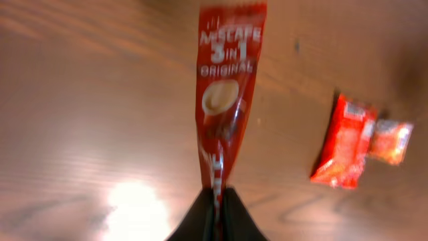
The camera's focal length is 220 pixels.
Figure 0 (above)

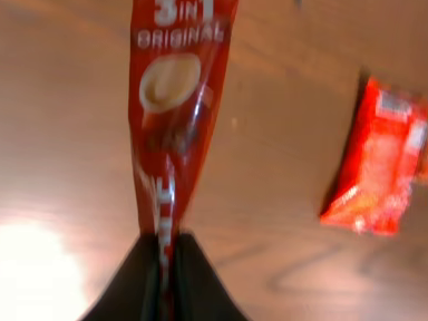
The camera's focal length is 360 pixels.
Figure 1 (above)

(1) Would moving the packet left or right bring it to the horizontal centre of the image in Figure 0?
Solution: Left
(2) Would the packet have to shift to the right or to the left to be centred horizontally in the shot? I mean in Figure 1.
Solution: Left
